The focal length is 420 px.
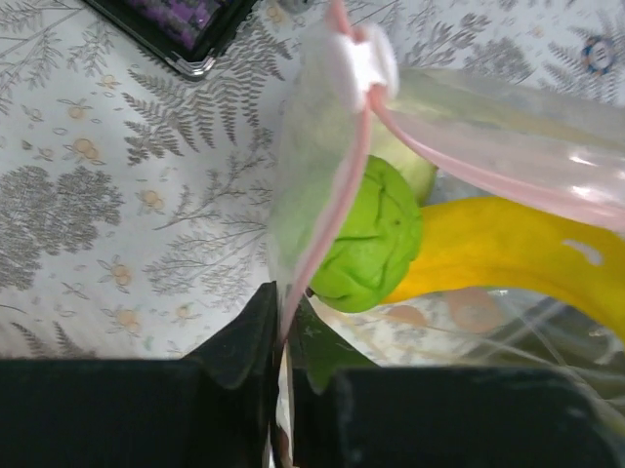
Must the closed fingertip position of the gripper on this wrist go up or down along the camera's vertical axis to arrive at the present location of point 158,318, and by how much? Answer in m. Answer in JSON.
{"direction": "down", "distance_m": 0.046}

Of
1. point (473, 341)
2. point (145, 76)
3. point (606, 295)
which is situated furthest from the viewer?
point (473, 341)

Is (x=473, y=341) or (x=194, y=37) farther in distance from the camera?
(x=473, y=341)

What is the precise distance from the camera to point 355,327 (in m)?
0.38

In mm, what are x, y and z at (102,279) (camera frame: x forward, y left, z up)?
(307, 159, -34)

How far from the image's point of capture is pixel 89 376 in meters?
0.03

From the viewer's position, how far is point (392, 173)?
18.1cm

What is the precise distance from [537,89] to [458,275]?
0.985ft

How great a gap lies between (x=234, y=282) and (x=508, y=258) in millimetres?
206

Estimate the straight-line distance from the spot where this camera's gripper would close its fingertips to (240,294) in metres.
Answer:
0.20

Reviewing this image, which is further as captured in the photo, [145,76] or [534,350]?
[534,350]

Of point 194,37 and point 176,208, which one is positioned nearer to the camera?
point 194,37

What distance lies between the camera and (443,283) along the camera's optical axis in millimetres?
234

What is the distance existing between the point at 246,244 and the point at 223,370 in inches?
10.71

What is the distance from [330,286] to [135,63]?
24.2 centimetres

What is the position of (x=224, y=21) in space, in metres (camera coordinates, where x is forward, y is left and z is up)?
(0.287, 0.061, 0.147)

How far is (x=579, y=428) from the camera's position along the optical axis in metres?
0.03

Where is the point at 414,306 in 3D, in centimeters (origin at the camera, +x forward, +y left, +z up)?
(40.0, -9.5, -6.8)

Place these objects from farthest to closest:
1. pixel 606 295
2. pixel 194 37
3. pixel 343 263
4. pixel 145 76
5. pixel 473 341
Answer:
pixel 473 341 → pixel 145 76 → pixel 194 37 → pixel 606 295 → pixel 343 263

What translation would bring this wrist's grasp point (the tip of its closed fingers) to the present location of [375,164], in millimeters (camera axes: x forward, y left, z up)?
(29, -38, 49)

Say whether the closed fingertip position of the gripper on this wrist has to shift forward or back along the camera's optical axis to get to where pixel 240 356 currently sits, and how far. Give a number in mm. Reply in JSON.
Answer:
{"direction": "back", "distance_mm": 68}

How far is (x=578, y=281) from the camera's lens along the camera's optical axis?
0.650ft

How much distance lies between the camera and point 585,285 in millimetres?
196

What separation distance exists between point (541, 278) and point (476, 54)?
27.6cm

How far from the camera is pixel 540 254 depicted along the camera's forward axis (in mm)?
208

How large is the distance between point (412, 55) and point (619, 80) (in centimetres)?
25.2

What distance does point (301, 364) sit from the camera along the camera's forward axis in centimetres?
7.8
